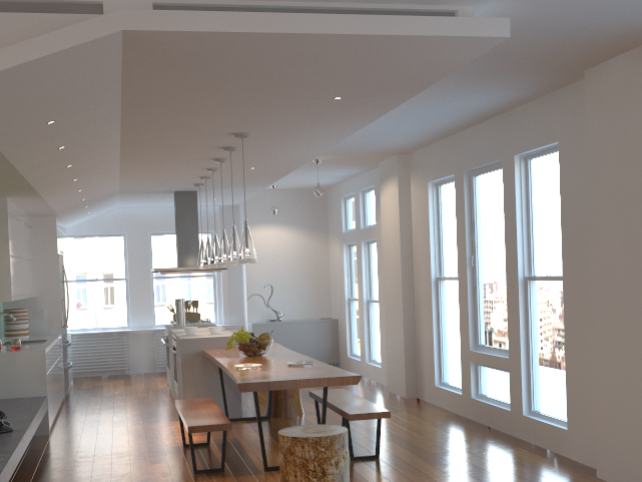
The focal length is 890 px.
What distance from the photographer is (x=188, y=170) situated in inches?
357

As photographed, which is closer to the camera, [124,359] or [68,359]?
[68,359]

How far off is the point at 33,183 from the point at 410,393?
4.69m

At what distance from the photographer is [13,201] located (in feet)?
29.1

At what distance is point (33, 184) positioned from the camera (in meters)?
7.47

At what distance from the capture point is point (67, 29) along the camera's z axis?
151 inches

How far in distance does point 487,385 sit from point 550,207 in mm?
1972

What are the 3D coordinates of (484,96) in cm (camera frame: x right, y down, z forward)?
(122, -107, 673)

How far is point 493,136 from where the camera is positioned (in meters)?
7.71

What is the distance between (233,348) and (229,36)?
5337mm

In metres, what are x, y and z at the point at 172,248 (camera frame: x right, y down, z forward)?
(-2.31, 0.11, 13.85)

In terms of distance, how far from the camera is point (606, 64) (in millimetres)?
5715

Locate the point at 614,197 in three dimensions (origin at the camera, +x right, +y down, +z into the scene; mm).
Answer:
(1846, -268, 5641)

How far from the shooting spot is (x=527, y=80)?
20.4 feet

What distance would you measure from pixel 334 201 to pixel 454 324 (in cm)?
477

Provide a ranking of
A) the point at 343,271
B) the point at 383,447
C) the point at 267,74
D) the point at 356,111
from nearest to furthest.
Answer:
the point at 267,74, the point at 356,111, the point at 383,447, the point at 343,271

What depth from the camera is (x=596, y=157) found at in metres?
5.85

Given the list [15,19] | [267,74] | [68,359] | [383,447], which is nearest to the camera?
[15,19]

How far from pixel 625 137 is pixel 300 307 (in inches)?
335

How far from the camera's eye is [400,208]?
9.89 m

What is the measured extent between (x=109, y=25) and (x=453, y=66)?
74.8 inches

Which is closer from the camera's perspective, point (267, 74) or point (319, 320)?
point (267, 74)

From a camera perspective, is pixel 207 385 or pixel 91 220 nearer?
pixel 207 385
